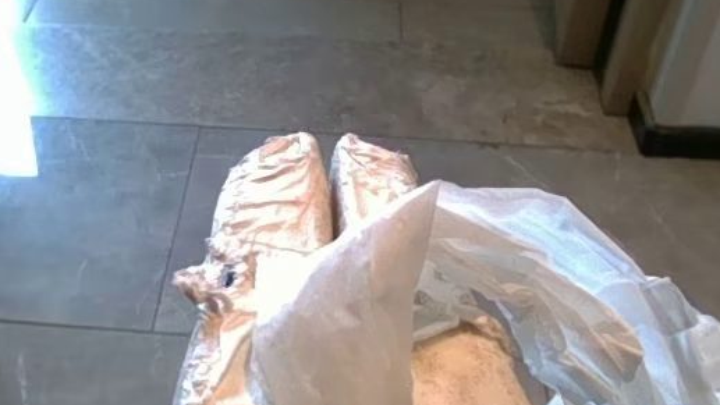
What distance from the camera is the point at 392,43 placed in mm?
1430

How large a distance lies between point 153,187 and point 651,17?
67.6 centimetres

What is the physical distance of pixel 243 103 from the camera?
4.211 feet

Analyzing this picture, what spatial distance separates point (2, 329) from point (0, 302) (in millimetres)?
39

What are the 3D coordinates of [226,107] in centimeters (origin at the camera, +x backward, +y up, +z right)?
(-126.9, 13.4, -19.4)

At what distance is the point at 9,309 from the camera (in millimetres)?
954

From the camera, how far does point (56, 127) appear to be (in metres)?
1.21

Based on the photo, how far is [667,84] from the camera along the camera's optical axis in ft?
3.96

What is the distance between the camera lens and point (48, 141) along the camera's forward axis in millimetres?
1183

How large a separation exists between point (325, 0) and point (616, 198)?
605 millimetres

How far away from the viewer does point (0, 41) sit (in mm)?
1367

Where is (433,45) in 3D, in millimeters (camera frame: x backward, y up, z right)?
(-1437, 244, 107)

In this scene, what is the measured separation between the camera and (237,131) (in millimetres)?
1230

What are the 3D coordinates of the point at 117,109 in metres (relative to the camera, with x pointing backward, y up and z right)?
(-1.251, 0.132, -0.347)

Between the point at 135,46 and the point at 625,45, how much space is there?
0.71 m

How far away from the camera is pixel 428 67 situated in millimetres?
1386
